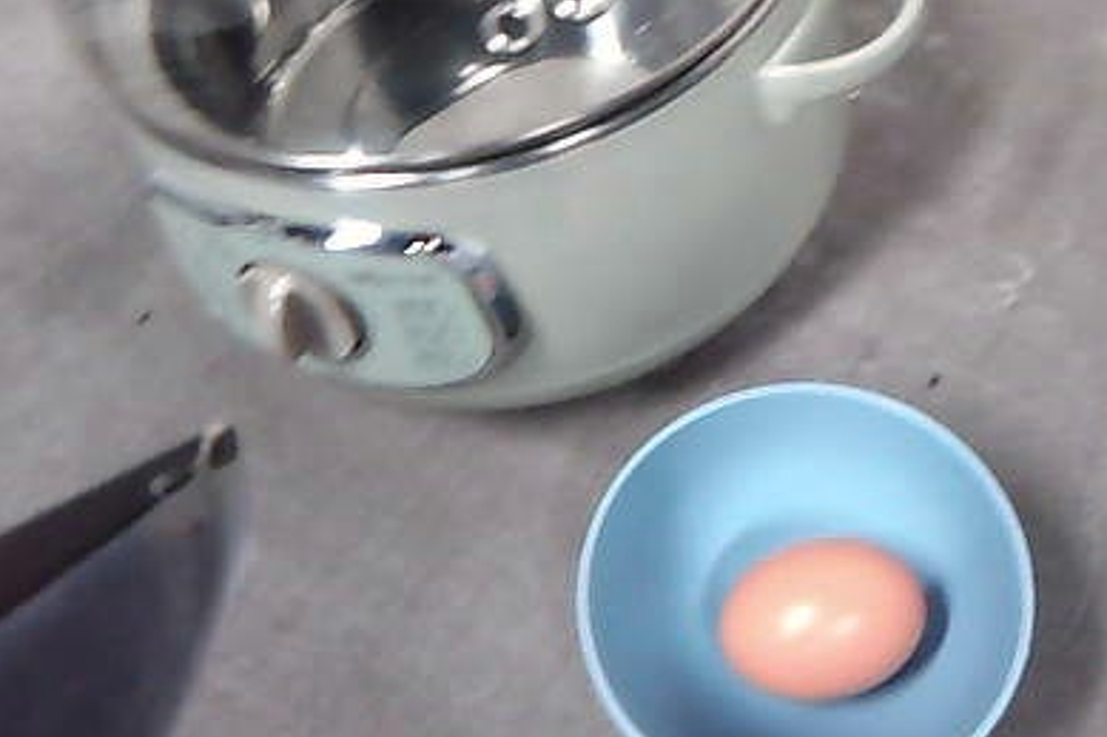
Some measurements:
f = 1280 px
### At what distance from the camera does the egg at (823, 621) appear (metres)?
Around 0.354 m.

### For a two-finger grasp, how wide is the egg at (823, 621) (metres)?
It's about 0.057 m across.

